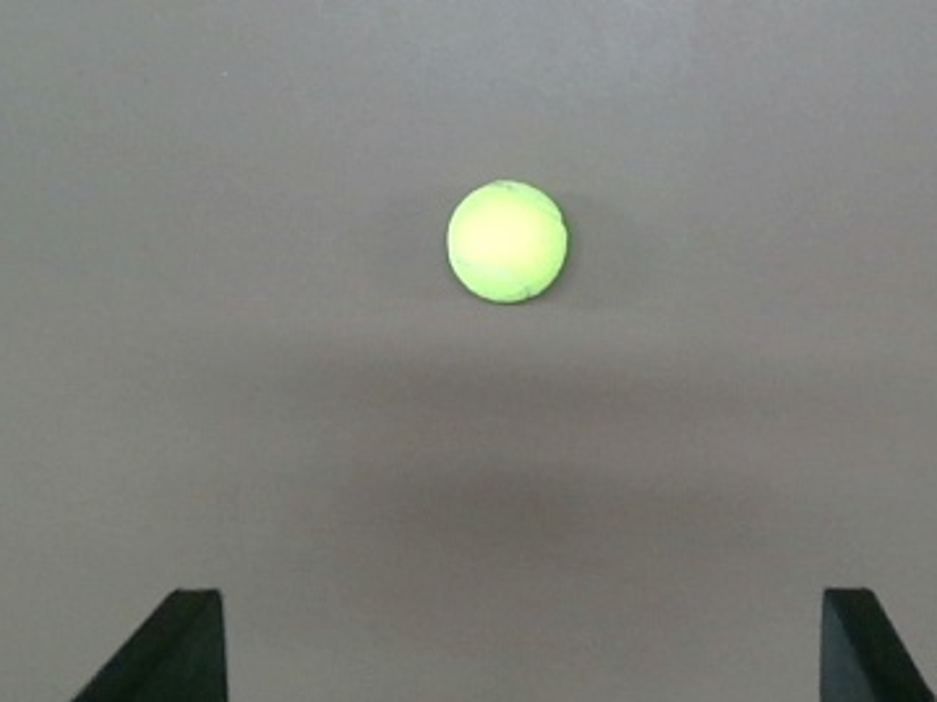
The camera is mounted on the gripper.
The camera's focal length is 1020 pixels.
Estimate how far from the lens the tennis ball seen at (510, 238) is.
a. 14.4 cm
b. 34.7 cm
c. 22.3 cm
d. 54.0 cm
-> d. 54.0 cm
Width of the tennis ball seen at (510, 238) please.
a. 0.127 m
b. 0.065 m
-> b. 0.065 m
